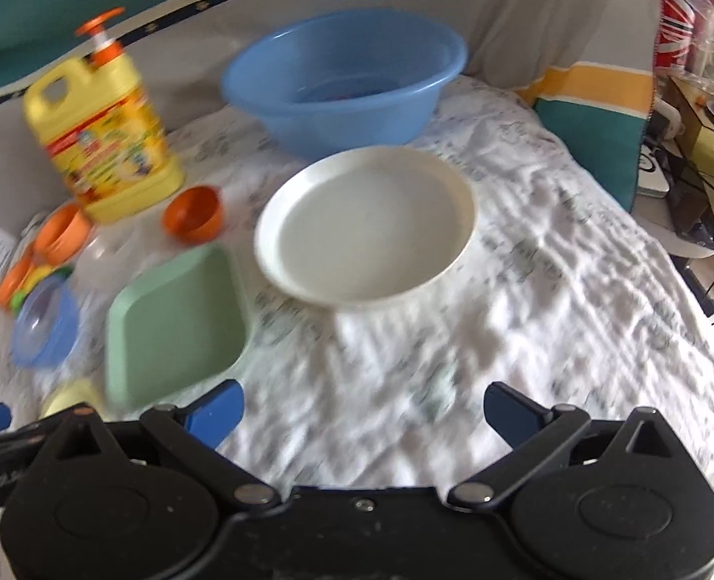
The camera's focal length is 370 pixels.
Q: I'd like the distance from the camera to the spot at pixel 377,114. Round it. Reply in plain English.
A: It's roughly 0.31 m from the lens.
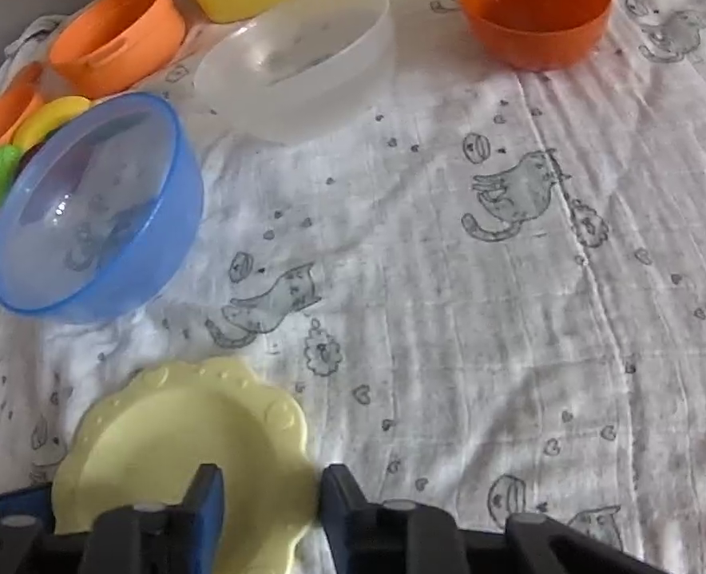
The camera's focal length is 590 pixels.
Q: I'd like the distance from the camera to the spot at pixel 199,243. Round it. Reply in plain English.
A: It's roughly 0.24 m from the lens.
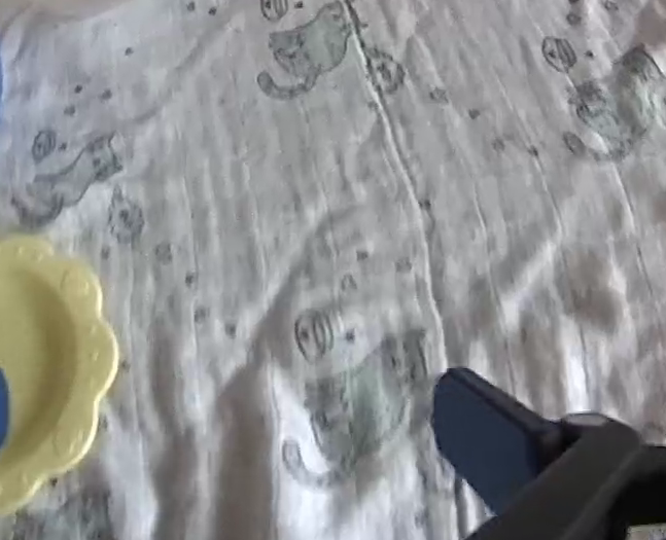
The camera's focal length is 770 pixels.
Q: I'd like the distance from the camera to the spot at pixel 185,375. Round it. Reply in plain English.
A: It's roughly 0.22 m from the lens.
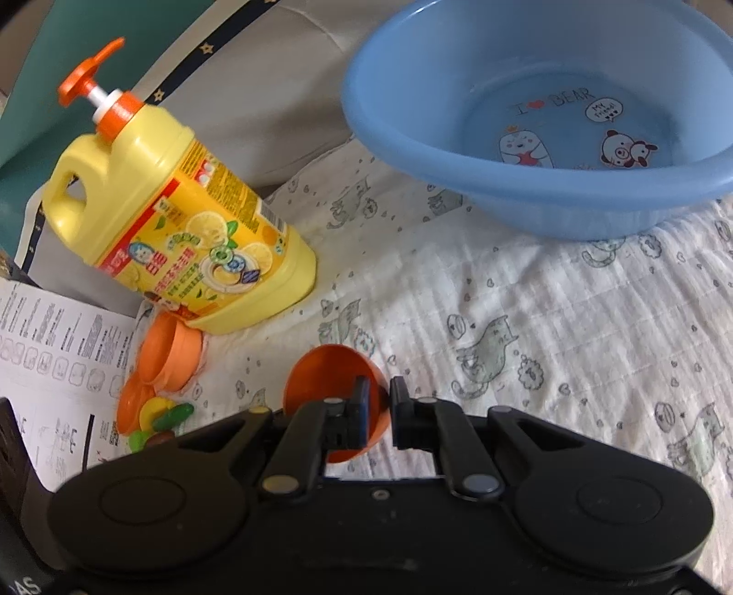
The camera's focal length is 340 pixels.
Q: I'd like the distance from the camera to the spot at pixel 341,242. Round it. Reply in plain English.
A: It's roughly 0.28 m from the lens.
